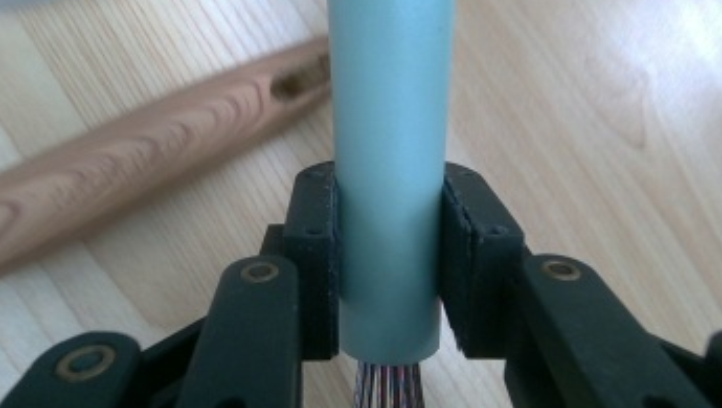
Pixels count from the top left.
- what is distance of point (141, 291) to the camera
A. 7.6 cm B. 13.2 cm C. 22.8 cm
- B.
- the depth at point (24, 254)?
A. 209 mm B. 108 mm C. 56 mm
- B.
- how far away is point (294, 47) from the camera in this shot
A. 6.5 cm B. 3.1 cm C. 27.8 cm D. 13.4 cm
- D.
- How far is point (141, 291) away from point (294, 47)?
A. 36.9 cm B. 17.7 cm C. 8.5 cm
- C.
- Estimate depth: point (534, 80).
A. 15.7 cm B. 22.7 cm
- A.
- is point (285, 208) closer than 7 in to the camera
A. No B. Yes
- B.
